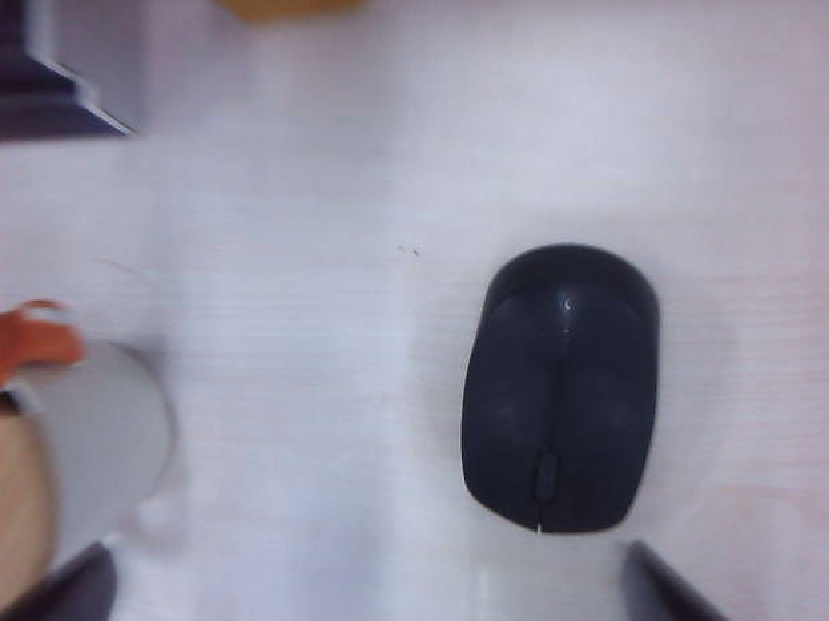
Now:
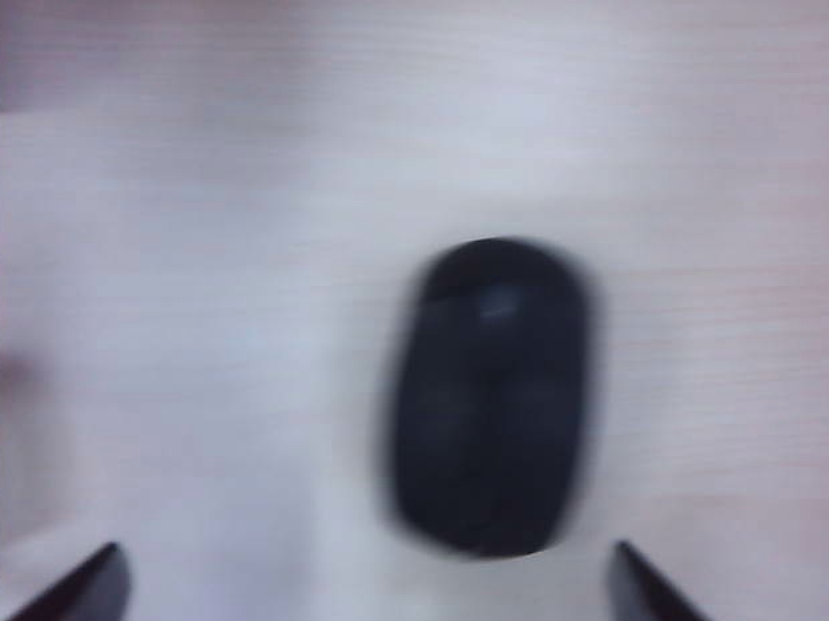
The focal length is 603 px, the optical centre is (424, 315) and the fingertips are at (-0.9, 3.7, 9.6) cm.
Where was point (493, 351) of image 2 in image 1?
[561, 344]
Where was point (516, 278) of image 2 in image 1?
[583, 278]
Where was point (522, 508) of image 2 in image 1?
[590, 487]
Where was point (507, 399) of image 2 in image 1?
[574, 388]
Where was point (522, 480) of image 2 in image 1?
[590, 462]
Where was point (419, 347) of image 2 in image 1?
[494, 339]
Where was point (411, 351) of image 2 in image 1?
[487, 342]
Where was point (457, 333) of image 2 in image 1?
[528, 326]
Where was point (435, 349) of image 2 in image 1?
[509, 340]
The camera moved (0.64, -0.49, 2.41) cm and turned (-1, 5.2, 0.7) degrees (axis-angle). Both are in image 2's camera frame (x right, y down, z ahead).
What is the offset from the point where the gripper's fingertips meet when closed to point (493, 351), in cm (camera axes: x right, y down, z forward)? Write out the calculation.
Same point in image 1: (561, 344)
Lens distortion: small
Without the rotation = (561, 344) rotated by (1, -5.2, -0.7) degrees = (505, 332)
Disparity in y = 332 - 351 = -19 px
Pixels from centre = 332 - 315 = 17 px
Depth = (focal length · move down - pixels from centre · move ahead) / disparity = (603 · (-0.49) - 17 · 2.41) / (-19) = (-295.47 - 40.97) / (-19) = -336.44 / (-19) = 17.7 cm
Right of the camera = (x - centre x) · depth / focal length = (493 - 424) · 17.7 / 603 = 2.0 cm
Down from the camera = (y - centre y) · depth / focal length = (351 - 315) · 17.7 / 603 = 1.1 cm
From the fingertips = (right, down, depth) - fingertips = (2.0, 1.1, 17.7) - (-0.9, 3.7, 9.6) = (2.9, -2.6, 8.1) cm
Between the fingers? no
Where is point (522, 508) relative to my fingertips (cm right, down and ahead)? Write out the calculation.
Same point in image 1: (590, 487)
Lens distortion: small
Without the rotation = (590, 487) rotated by (1, -5.2, -0.7) degrees = (534, 471)
Disparity in y = 471 - 508 = -37 px
Pixels from centre = 471 - 315 = 156 px
Depth = (focal length · move down - pixels from centre · move ahead) / disparity = (603 · (-0.49) - 156 · 2.41) / (-37) = (-295.47 - 375.96) / (-37) = -671.43 / (-37) = 18.1 cm
Right of the camera = (x - centre x) · depth / focal length = (522 - 424) · 18.1 / 603 = 2.9 cm
Down from the camera = (y - centre y) · depth / focal length = (508 - 315) · 18.1 / 603 = 5.8 cm
From the fingertips = (right, down, depth) - fingertips = (2.9, 5.8, 18.1) - (-0.9, 3.7, 9.6) = (3.8, 2.1, 8.5) cm
Between the fingers? no
